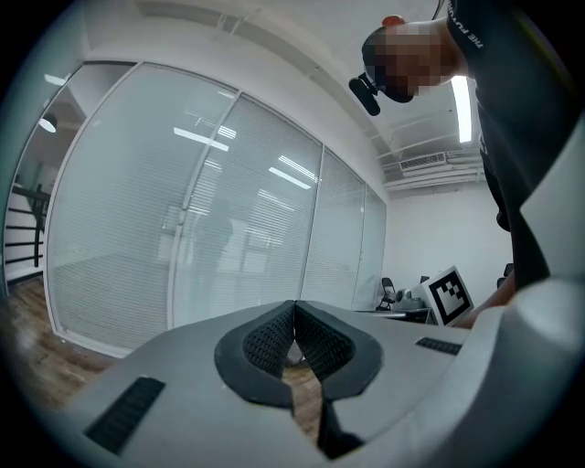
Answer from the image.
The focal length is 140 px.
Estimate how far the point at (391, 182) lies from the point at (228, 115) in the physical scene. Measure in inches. approximately 135.1 in
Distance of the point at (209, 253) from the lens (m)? approximately 0.881 m
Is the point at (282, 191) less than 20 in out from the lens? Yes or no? no
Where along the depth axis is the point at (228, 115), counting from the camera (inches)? approximately 36.5 in
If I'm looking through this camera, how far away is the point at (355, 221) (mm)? approximately 1989 mm
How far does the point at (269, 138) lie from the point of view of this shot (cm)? approximately 116.5 cm
